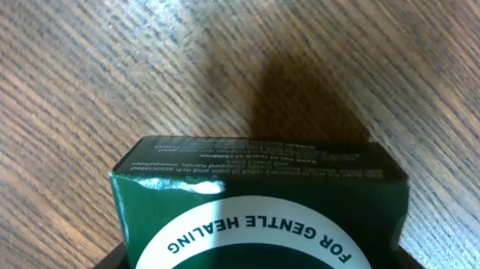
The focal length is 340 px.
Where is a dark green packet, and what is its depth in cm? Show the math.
Position in the image: (262, 221)
Edge pixels: (122, 226), (400, 226)
Apparent size = 400 − 122 = 278 px
True size ≈ 5.8 cm
Distance = focal length × true size ÷ apparent size = 340 × 5.8 ÷ 278 = 7.1 cm
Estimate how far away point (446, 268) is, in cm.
11.1
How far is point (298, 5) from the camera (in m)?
0.085
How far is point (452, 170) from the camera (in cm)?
10.0
